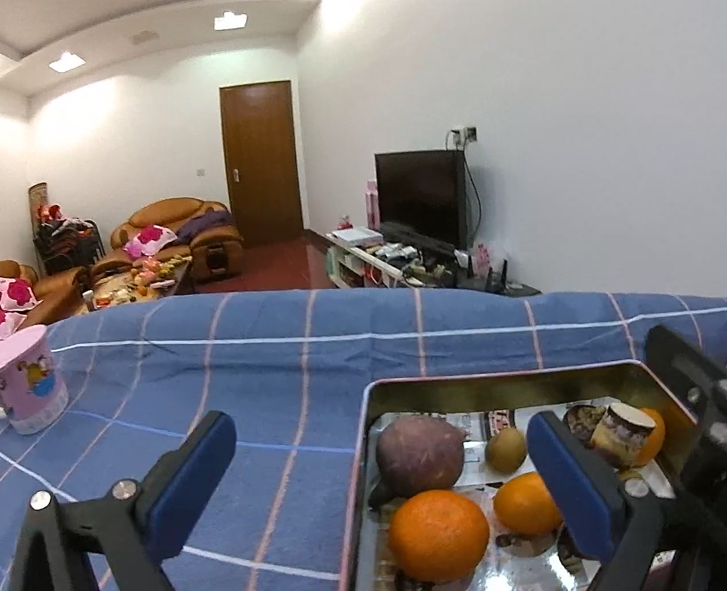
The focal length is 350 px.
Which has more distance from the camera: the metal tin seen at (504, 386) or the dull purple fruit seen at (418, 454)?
metal tin
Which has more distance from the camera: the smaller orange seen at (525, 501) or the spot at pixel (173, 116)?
spot at pixel (173, 116)
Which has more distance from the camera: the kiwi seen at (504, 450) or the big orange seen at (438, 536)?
kiwi
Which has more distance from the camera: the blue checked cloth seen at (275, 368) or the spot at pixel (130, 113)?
spot at pixel (130, 113)
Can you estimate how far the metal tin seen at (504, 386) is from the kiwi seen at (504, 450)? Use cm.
4.4
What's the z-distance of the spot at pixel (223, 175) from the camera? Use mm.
3805
